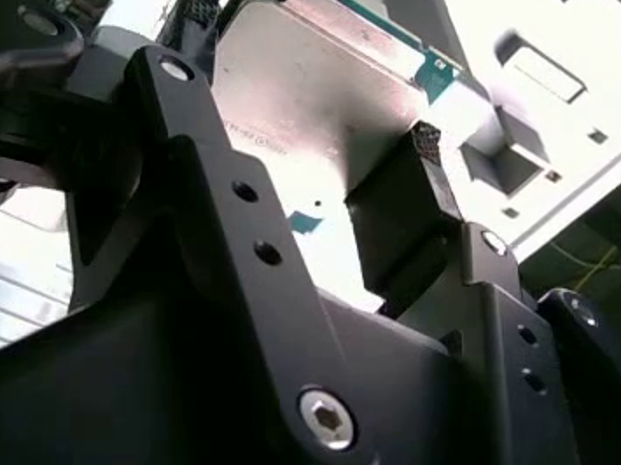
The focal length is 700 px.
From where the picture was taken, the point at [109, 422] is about 7 cm away.
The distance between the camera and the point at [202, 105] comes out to 11 cm.
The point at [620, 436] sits 11 cm from the camera.
